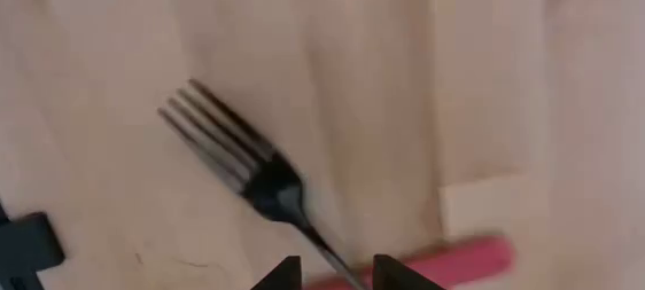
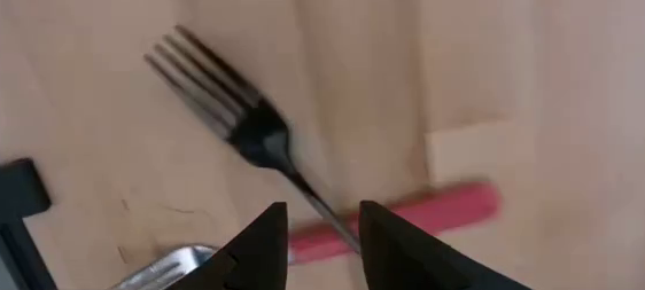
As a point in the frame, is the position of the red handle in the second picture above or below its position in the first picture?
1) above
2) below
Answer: 1
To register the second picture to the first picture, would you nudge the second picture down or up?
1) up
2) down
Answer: 2
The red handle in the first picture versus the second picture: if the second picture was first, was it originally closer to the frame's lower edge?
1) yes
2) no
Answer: 2
